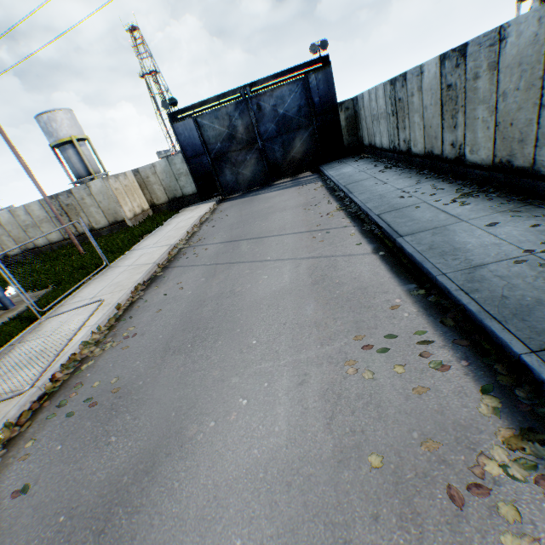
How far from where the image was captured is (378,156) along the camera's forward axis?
15.2 meters

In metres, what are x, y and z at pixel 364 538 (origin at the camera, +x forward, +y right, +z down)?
(2.23, 0.76, 2.18)

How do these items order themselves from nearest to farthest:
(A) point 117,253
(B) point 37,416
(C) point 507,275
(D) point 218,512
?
(D) point 218,512
(C) point 507,275
(B) point 37,416
(A) point 117,253

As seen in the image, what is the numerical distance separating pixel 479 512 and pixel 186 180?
21.8 m

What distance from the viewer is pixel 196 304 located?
6742 millimetres

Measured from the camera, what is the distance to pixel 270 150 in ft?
63.4

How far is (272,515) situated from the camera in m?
2.55

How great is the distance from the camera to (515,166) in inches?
244

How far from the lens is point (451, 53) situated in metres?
7.36

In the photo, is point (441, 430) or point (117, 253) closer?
point (441, 430)

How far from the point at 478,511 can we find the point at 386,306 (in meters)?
2.81

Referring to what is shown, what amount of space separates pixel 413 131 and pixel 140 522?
13.1 metres

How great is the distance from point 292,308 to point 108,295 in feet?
21.2

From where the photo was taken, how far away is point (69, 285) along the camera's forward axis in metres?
10.7

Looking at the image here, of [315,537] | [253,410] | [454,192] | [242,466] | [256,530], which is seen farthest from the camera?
[454,192]

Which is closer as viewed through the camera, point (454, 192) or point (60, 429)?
point (60, 429)

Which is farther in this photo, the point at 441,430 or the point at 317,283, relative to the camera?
the point at 317,283

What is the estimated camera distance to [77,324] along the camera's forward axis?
7.32 metres

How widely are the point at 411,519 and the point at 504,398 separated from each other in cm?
158

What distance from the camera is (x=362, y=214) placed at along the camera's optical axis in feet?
28.8

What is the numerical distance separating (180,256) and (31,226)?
15.7m

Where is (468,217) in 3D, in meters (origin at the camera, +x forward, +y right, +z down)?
(6.11, 4.40, -1.23)

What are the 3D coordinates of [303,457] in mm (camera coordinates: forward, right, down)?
(2912, 332, 1979)
